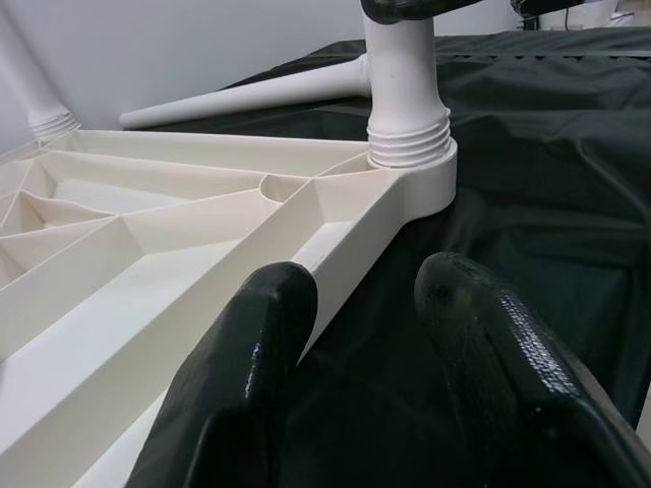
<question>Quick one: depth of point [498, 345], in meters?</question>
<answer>0.063m.</answer>
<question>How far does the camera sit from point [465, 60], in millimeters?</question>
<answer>510mm.</answer>
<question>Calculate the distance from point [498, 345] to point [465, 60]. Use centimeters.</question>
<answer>53.2cm.</answer>
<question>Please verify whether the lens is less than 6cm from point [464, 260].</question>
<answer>No.</answer>
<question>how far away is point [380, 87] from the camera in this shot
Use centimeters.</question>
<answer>21.0cm.</answer>
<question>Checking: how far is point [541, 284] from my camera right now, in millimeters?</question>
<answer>173mm.</answer>
